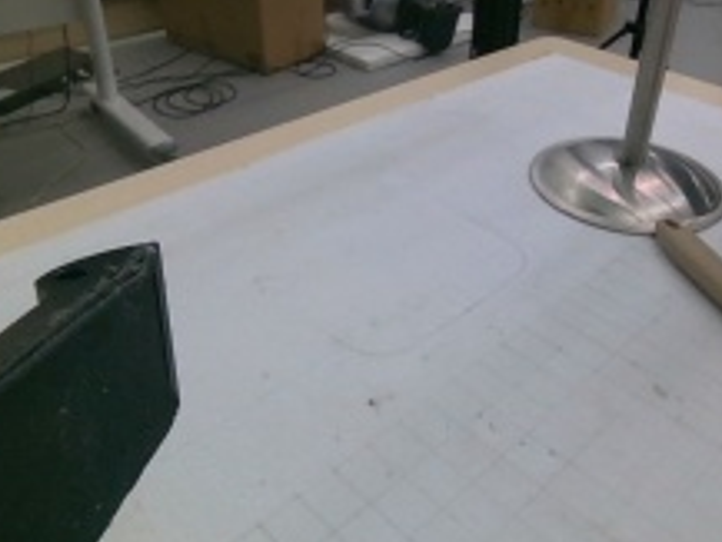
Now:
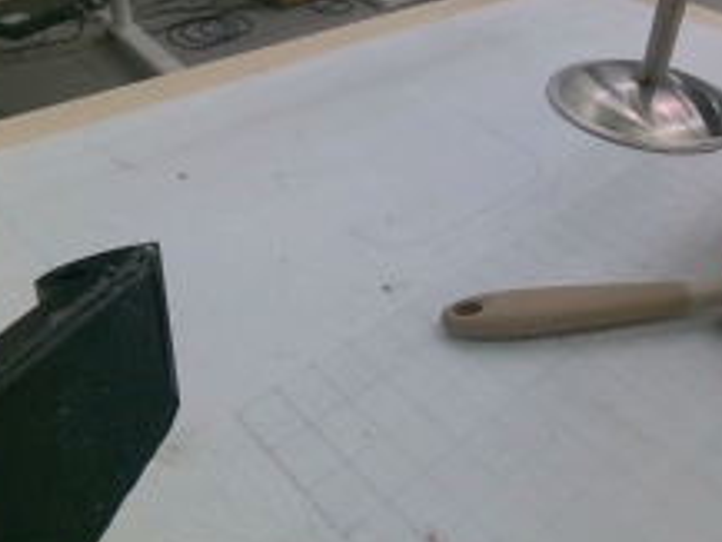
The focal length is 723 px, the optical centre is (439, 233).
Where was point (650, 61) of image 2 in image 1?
[631, 138]
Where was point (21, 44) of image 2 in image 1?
[7, 120]
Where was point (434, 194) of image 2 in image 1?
[418, 293]
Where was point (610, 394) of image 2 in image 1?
[605, 511]
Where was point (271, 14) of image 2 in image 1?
[255, 80]
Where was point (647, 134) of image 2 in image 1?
[631, 217]
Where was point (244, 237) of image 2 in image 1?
[226, 351]
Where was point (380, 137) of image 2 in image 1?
[363, 233]
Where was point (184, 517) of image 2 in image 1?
out of view
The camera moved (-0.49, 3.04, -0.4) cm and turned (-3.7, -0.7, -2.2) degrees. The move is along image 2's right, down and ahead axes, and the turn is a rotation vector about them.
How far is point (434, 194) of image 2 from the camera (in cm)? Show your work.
In image 1: (418, 293)
Lens distortion: small
Corrected for the turn = (418, 293) rotated by (3.7, 0.7, 2.2) degrees = (426, 245)
Disparity in y = 245 − 194 = 51 px
Pixels from centre = 245 − 233 = 12 px
Depth = (focal length × move down − pixels from centre × move ahead) / disparity = (723 × 3.04 − 12 × (-0.4)) / 51 = (2197.92 − (-4.8)) / 51 = 2202.72 / 51 = 43.2 cm
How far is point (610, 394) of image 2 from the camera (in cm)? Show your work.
In image 1: (605, 511)
Lens distortion: small
Corrected for the turn = (605, 511) rotated by (3.7, 0.7, 2.2) degrees = (601, 465)
Disparity in y = 465 − 394 = 71 px
Pixels from centre = 465 − 233 = 232 px
Depth = (focal length × move down − pixels from centre × move ahead) / disparity = (723 × 3.04 − 232 × (-0.4)) / 71 = (2197.92 − (-92.8)) / 71 = 2290.72 / 71 = 32.3 cm
